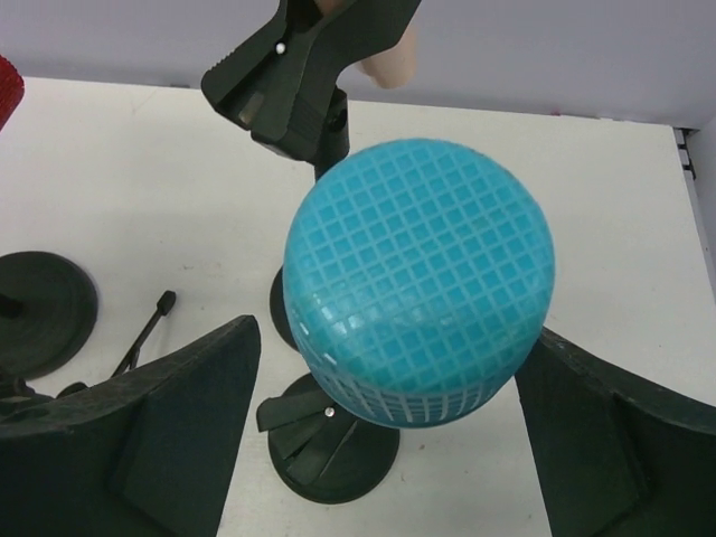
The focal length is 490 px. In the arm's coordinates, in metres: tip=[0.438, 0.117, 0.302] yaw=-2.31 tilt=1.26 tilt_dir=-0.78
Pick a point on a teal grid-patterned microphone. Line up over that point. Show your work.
Teal grid-patterned microphone: pixel (420, 269)
Going straight down, the gripper lands at: (384, 327)
Offset right in the image ≈ 0.004 m
Offset up in the image ≈ 0.002 m
Image right, in the arm's axes = (cos(yaw), sin(yaw)) = (cos(-2.31), sin(-2.31)) = (-0.674, -0.739)
Image up, in the arm's axes = (-sin(yaw), cos(yaw)) = (0.739, -0.674)
Move = offset right * image right + offset up * image up = 0.004 * (-0.674, -0.739) + 0.002 * (0.739, -0.674) = (-0.001, -0.004) m
Goal = tip + move = (0.438, 0.117) + (-0.001, -0.004) = (0.437, 0.113) m
Distance to move = sqrt((-0.001)^2 + (-0.004)^2) = 0.004 m
Lined up to begin with (within 0.02 m)? 0.004 < 0.02, so yes
